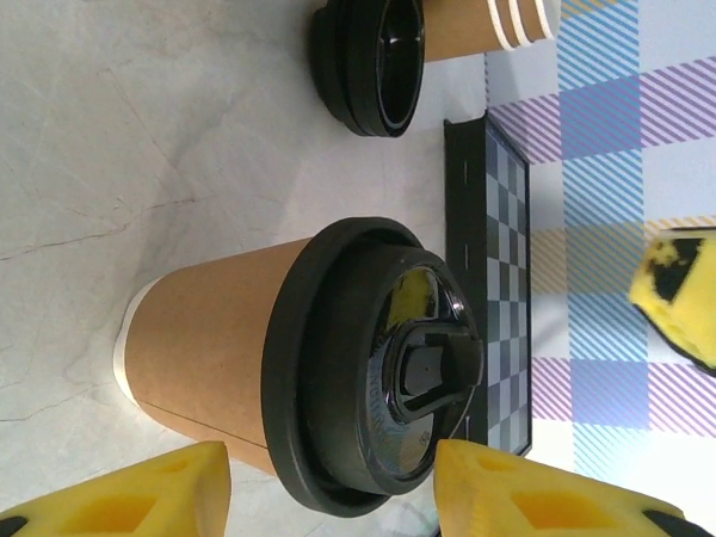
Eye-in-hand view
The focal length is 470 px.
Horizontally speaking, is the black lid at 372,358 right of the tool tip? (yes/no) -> Yes.
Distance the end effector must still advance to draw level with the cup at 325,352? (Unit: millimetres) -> 26
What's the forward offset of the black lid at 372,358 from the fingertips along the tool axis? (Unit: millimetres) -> 29
